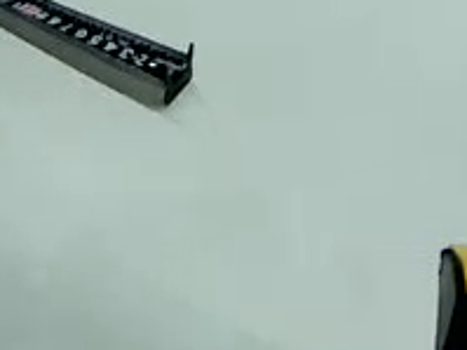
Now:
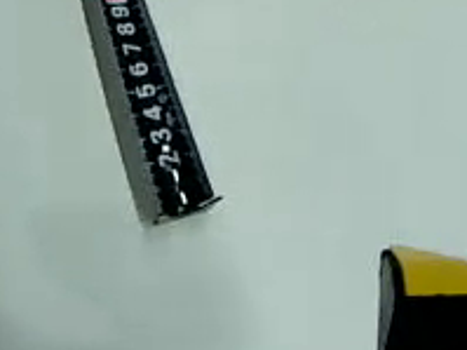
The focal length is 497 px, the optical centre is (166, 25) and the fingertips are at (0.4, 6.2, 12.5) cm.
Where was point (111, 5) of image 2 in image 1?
[34, 17]
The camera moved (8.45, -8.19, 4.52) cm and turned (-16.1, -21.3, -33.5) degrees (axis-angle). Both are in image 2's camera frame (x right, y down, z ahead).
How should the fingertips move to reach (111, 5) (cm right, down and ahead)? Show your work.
Match in image 1: (34, 17)
Lens distortion: small
Without the rotation = (34, 17) rotated by (16.1, 21.3, 33.5) degrees = (280, -140)
Parallax in x = 280 - 111 = 169 px
Pixels from centre = 280 - 166 = 114 px
Depth = (focal length · move right - pixels from centre · move ahead) / parallax = (497 · 8.45 - 114 · 4.52) / 169 = (4199.65 - 515.28) / 169 = 3684.37 / 169 = 21.8 cm
Right of the camera = (x - centre x) · depth / focal length = (111 - 166) · 21.8 / 497 = -2.4 cm
Down from the camera = (y - centre y) · depth / focal length = (5 - 25) · 21.8 / 497 = -0.9 cm
Offset = (right, down, depth) - fingertips = (-2.4, -0.9, 21.8) - (0.4, 6.2, 12.5) = (-2.8, -7.1, 9.3) cm
Between the fingers? no
